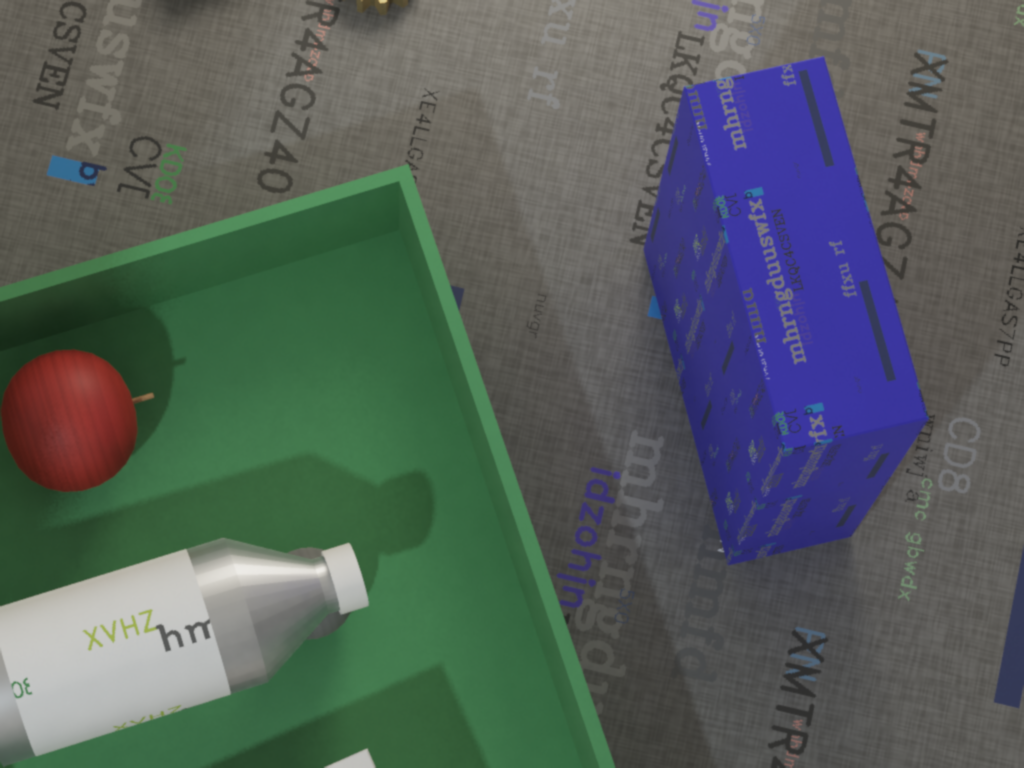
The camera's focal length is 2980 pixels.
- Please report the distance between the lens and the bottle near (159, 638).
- 1.31 metres
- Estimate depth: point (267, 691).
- 1.40 metres
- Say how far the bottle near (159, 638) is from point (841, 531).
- 0.33 metres
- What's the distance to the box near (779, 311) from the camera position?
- 1.23 metres
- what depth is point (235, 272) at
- 1.44 metres
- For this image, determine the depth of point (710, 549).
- 1.43 metres
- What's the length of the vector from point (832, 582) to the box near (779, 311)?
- 0.24 metres
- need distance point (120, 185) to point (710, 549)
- 0.34 metres
